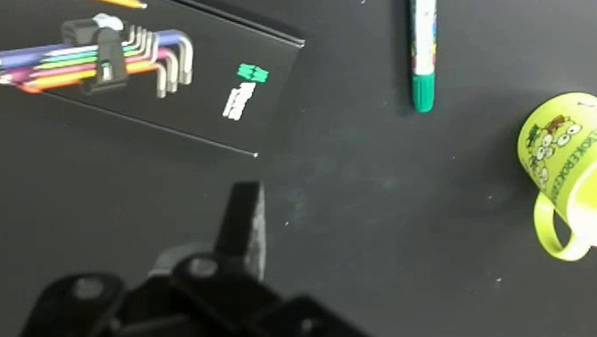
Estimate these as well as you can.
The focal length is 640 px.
the spot at (140, 155) depth: 20 inches
distance from camera to the spot at (164, 247): 22 inches
camera-to-spot at (354, 239) distance: 23 inches
sensor-to-spot at (314, 61) distance: 19 inches
the spot at (78, 0) depth from viewpoint: 16 inches
3D distance between the spot at (314, 61) and the spot at (354, 239): 7 inches
